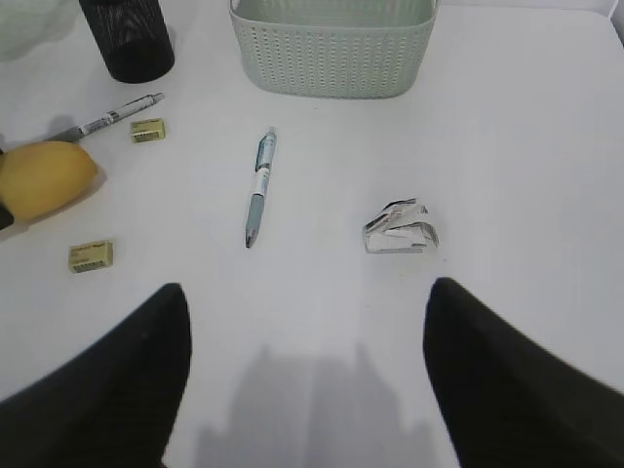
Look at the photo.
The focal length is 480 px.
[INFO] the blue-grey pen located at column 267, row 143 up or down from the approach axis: down
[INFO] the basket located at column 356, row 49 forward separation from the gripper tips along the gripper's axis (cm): 38.5
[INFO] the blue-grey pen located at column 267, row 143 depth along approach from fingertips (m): 0.354
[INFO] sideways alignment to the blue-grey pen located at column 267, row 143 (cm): left by 3.4
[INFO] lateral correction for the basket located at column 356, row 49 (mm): right by 52
